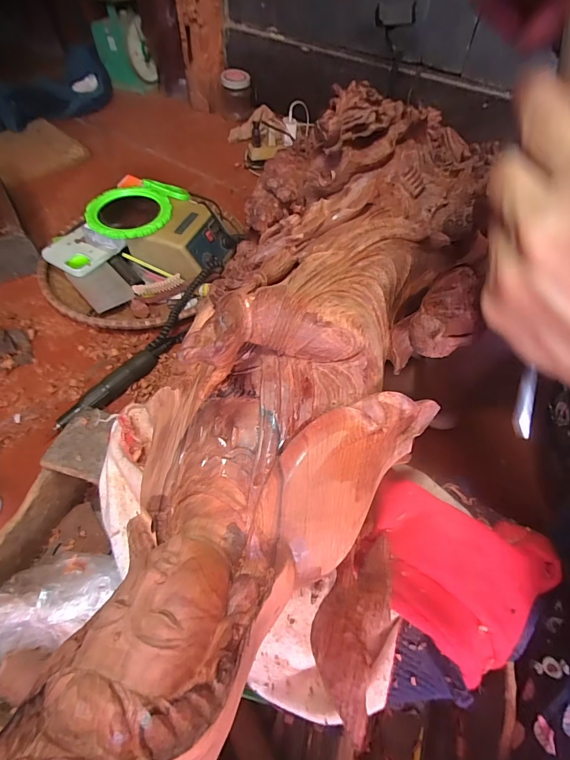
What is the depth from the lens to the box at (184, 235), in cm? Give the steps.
Opposite edges: (147, 263), (206, 205)
Real size parallel to the image plane ≈ 13.7 cm
Size in pixels = √((206 − 147)² + (263 − 205)²) = 83 px
Focal length ≈ 380 px
Distance from the camera = focal length × real size ÷ size in pixels = 380 × 13.7 ÷ 83 = 62.7 cm
